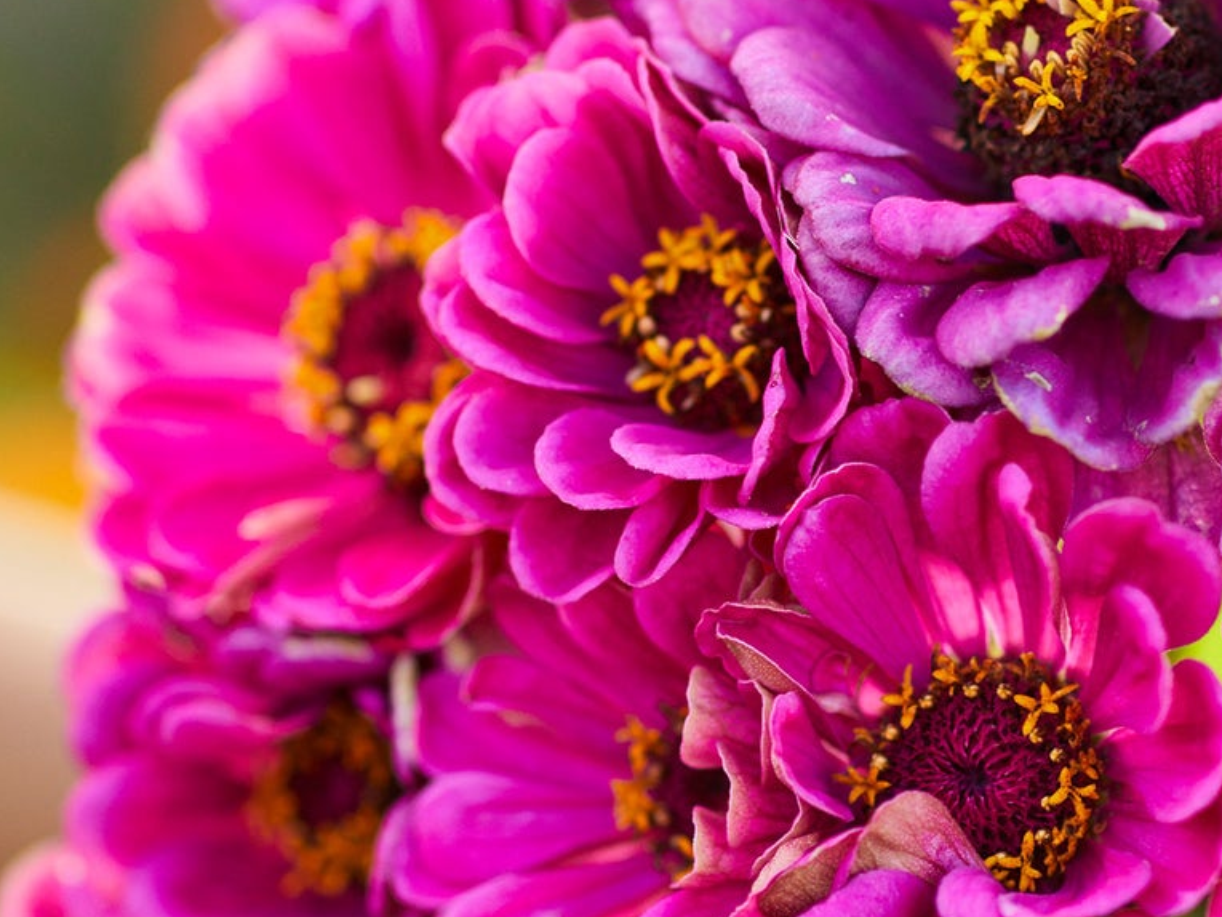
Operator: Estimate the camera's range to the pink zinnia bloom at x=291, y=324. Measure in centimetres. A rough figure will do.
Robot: 36
